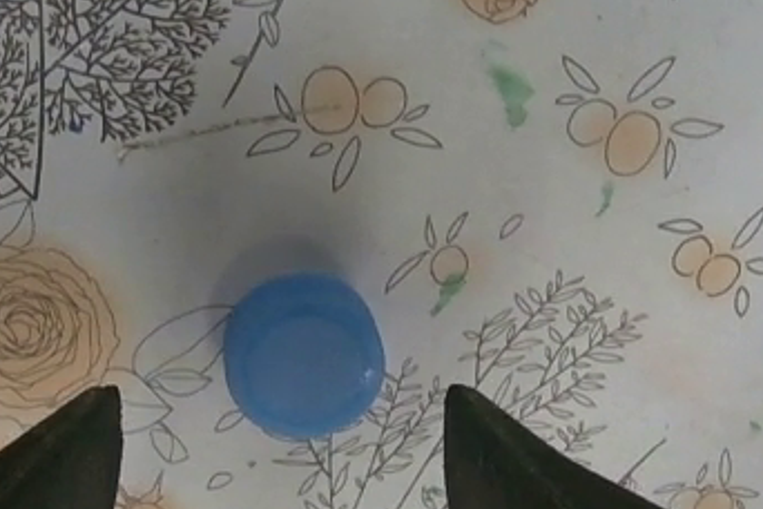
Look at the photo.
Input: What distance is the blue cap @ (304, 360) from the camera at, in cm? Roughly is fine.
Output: Depth: 17 centimeters.
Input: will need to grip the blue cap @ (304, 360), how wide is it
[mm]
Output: Probably around 31 millimeters.
